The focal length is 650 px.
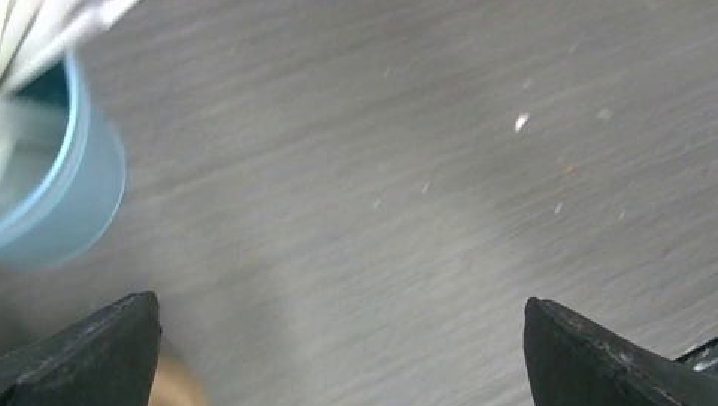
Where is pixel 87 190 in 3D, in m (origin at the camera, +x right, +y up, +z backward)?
(-0.113, 0.005, -0.267)

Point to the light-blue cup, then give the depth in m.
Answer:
[66,181], 0.227 m

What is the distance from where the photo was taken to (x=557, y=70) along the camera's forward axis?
44.8 cm

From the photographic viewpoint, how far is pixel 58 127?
296 millimetres

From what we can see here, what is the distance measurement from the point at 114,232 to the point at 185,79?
0.10m

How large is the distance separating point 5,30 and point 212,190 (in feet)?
0.55

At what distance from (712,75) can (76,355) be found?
50.2 cm

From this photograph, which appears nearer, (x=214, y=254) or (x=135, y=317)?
(x=135, y=317)

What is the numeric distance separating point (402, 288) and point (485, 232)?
2.68 inches

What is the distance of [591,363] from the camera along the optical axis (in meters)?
0.11

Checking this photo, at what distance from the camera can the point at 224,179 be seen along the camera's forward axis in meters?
0.38

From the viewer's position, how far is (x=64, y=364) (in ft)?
0.32

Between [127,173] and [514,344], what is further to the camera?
[514,344]

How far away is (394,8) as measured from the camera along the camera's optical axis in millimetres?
422

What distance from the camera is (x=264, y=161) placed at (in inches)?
15.33

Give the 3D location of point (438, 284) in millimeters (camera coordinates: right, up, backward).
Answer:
(50, -52, -408)

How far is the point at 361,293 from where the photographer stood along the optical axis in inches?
15.57

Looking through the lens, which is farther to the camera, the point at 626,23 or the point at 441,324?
the point at 626,23
